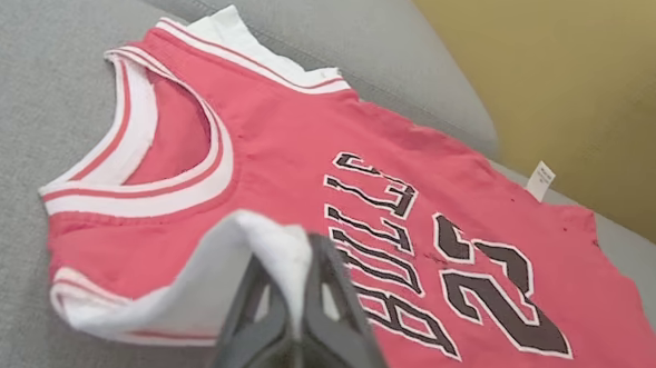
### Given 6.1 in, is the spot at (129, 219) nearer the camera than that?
no

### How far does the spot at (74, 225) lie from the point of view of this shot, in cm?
21.6 cm

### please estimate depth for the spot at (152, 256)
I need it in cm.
21.9 cm

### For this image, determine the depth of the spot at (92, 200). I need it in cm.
22.9 cm

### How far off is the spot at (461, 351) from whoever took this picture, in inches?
11.3 in

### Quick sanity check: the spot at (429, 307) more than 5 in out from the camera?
yes

